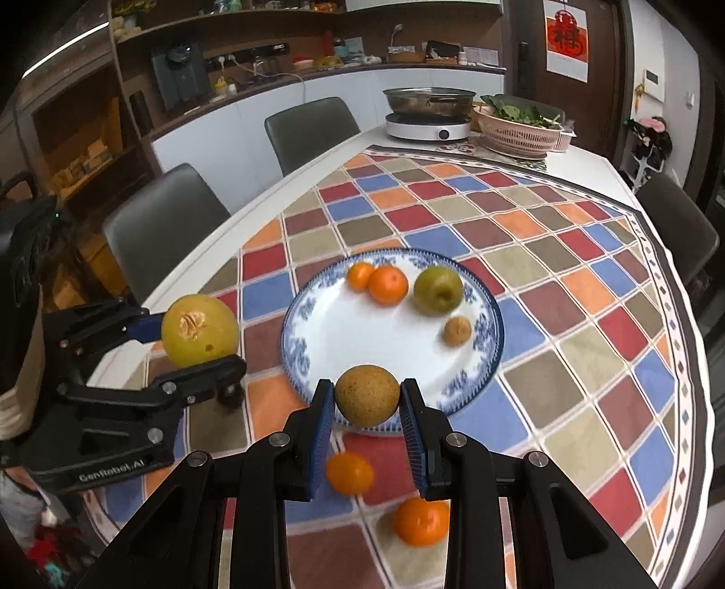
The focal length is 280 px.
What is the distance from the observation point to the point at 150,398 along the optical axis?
0.088m

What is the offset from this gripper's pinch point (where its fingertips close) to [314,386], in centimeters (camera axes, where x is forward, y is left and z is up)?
(10.6, 4.7, -2.8)

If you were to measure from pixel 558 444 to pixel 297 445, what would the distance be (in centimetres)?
22.3

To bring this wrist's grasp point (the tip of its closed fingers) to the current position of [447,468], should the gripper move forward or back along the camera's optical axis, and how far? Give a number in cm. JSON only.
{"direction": "back", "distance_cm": 6.2}

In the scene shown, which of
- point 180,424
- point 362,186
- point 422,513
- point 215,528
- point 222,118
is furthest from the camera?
point 222,118

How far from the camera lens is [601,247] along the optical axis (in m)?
0.324

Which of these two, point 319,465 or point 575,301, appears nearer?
point 319,465

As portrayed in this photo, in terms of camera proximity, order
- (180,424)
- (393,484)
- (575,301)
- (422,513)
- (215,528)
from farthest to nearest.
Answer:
(575,301) > (180,424) > (393,484) > (422,513) > (215,528)

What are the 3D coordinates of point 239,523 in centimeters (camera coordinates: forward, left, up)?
(4.3, 2.7, -4.5)

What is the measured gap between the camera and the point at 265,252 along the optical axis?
15.53 inches

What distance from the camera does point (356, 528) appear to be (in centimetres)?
16.4

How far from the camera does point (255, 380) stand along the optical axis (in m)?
0.257

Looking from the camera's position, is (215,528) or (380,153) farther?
(380,153)

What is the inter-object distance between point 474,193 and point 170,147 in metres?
0.948

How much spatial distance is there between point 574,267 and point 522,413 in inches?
9.18

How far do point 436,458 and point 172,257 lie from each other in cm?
87.1

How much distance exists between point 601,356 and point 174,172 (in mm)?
1053

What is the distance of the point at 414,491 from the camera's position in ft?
0.586

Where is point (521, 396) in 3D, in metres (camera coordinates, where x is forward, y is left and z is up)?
(0.213, -0.137, -0.075)

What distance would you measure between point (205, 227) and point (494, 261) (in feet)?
2.633

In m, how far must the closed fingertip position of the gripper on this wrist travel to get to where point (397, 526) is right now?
0.107

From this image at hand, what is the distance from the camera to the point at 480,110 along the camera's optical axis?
565 mm

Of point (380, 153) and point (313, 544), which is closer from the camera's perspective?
point (313, 544)

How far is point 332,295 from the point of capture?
31.0 cm

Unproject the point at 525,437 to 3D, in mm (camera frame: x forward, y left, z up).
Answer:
(189, -133, -105)

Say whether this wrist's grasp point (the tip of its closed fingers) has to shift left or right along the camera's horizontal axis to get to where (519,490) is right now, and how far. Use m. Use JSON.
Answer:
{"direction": "right", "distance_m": 0.042}

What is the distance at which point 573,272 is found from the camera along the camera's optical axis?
297 mm
